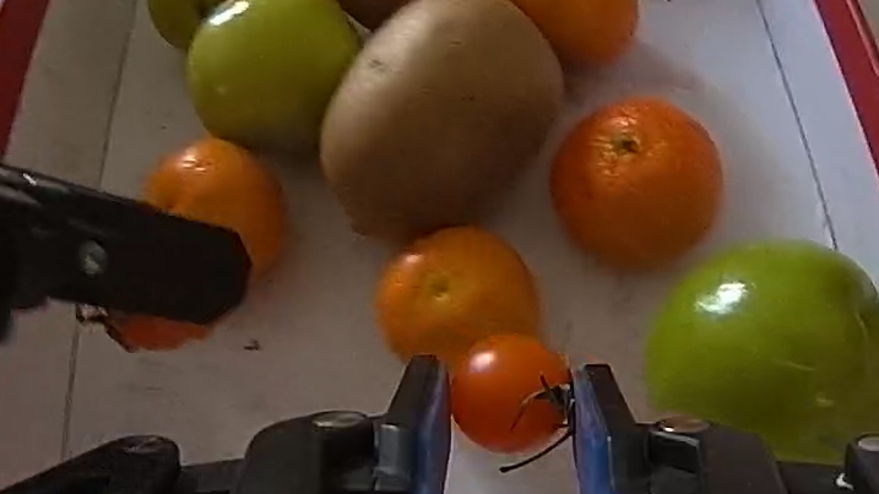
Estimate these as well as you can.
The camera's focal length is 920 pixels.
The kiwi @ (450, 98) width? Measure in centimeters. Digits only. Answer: 6.5
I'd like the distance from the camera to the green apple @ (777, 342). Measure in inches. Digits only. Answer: 6.5
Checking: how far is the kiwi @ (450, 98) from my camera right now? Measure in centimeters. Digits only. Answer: 21.2
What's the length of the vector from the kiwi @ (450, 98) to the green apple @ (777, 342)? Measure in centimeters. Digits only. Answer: 9.4
